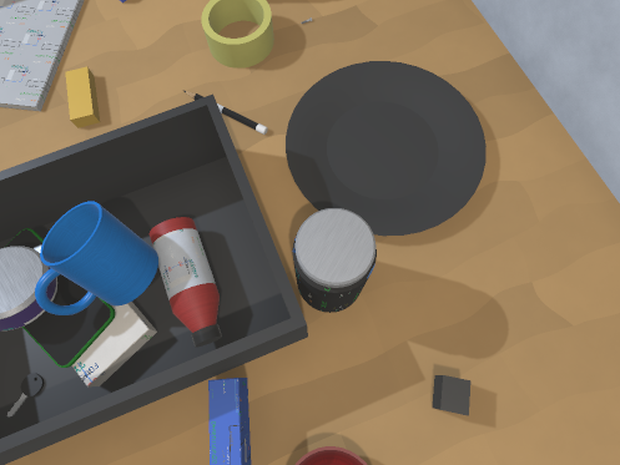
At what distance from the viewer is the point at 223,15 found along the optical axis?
2.052 ft

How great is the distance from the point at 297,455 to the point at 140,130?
375 millimetres

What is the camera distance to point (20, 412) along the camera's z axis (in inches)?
18.90

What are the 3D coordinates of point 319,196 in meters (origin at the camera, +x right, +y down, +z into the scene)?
(0.012, -0.044, 0.541)

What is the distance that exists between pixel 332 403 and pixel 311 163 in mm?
279

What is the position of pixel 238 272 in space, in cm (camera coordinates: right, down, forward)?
(-8.4, 4.7, 52.7)

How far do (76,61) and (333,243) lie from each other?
1.659 feet

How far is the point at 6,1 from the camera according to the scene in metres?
0.649

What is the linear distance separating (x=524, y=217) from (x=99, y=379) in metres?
0.517

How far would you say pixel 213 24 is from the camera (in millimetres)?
616

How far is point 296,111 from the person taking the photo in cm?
57.3

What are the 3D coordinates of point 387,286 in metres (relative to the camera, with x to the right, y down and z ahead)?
(0.089, 0.061, 0.525)

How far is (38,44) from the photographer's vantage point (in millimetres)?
624

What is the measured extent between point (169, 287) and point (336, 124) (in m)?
0.296

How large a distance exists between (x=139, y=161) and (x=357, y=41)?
13.83 inches

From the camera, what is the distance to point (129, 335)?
476mm

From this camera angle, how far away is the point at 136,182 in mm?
544

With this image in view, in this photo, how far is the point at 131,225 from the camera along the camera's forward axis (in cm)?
54.6
